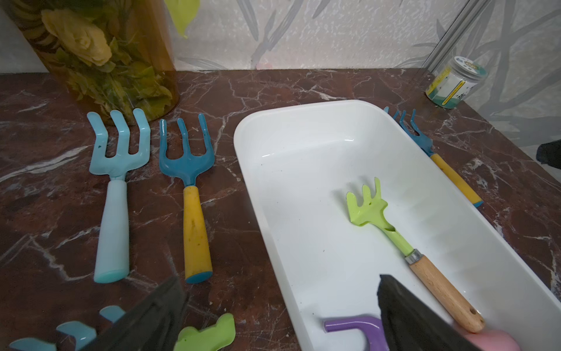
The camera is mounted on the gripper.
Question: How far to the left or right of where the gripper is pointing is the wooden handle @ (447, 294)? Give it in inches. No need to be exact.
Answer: 7 in to the right

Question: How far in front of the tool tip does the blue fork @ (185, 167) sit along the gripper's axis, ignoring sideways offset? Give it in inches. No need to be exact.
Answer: roughly 7 in

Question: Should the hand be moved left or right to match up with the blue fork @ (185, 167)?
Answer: left

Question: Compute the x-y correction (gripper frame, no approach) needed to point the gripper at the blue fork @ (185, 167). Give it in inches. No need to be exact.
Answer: 5 in to the left; 1 in down

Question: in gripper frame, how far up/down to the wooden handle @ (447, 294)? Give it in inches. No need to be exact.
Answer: 5 in down

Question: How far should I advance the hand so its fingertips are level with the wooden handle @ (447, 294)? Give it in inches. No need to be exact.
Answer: roughly 3 in

